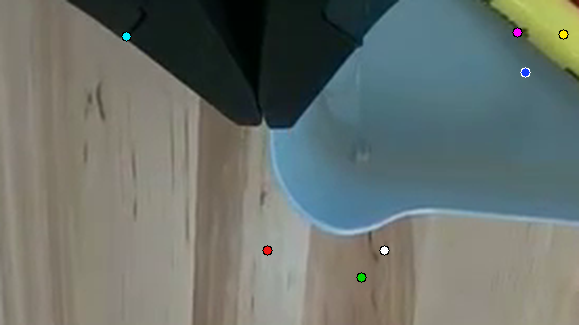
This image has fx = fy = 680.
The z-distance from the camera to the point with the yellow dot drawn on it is 21 cm.
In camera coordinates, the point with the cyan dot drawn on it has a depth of 8 cm.
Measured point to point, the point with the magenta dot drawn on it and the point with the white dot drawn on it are 9 cm apart.
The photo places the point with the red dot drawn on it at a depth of 26 cm.
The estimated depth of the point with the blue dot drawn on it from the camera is 23 cm.
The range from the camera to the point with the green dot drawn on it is 26 cm.
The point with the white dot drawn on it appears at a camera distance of 26 cm.
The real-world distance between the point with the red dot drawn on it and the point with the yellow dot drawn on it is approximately 13 cm.
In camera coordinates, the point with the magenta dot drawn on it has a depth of 23 cm.
